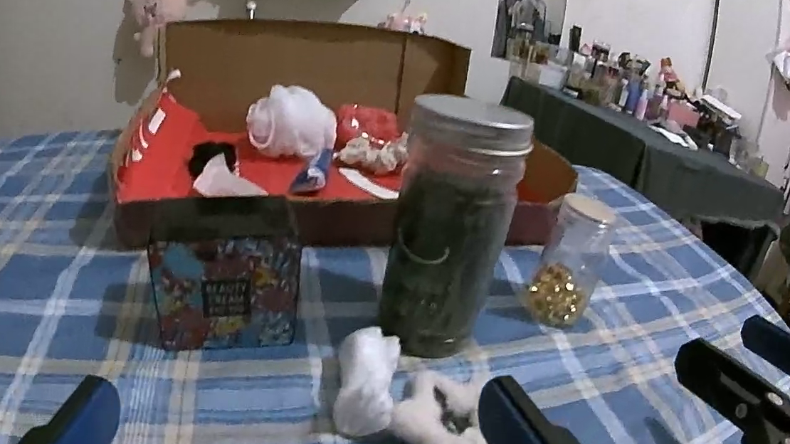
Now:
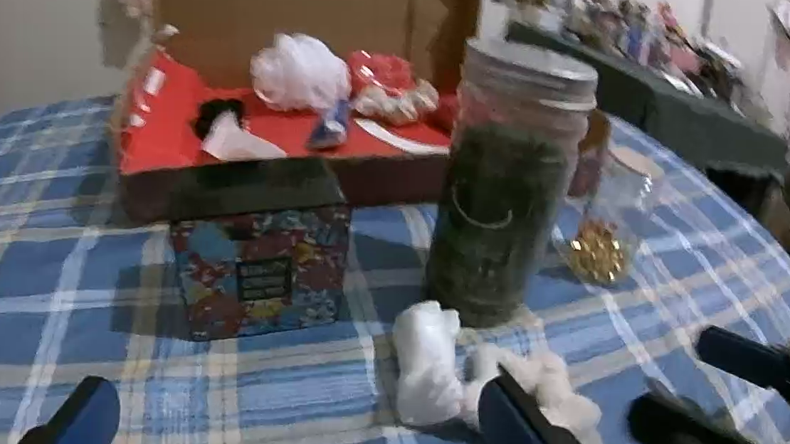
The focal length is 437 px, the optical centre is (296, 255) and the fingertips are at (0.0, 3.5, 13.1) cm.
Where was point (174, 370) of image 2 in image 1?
[144, 371]
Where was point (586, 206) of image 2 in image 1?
[543, 251]
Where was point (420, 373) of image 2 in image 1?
[354, 387]
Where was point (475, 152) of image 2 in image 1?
[419, 195]
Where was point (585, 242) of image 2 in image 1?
[541, 285]
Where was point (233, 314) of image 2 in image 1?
[199, 328]
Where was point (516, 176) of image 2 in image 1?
[456, 217]
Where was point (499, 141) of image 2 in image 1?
[439, 186]
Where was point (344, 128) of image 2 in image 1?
[324, 174]
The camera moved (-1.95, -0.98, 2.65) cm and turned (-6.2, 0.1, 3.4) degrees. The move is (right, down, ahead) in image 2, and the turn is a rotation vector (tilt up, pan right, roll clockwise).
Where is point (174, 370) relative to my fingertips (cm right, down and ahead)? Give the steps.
Match in image 1: (144, 371)
Lens distortion: too large to triangulate
Estimated depth ≈ 17.5 cm
Right of the camera ≈ -5.1 cm
Down from the camera ≈ 4.9 cm
From the fingertips = (right, down, depth) − fingertips = (-5.1, 4.9, 17.5) − (0.0, 3.5, 13.1) = (-5.1, 1.4, 4.4) cm
Is that point where the fingertips would close? no
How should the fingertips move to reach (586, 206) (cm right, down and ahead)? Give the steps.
Match in image 1: (543, 251)
Lens distortion: too large to triangulate
Estimated depth ≈ 23.0 cm
Right of the camera ≈ 18.2 cm
Down from the camera ≈ -3.1 cm
From the fingertips = (right, down, depth) − fingertips = (18.2, -3.1, 23.0) − (0.0, 3.5, 13.1) = (18.2, -6.6, 9.9) cm
Is that point where the fingertips would close? no
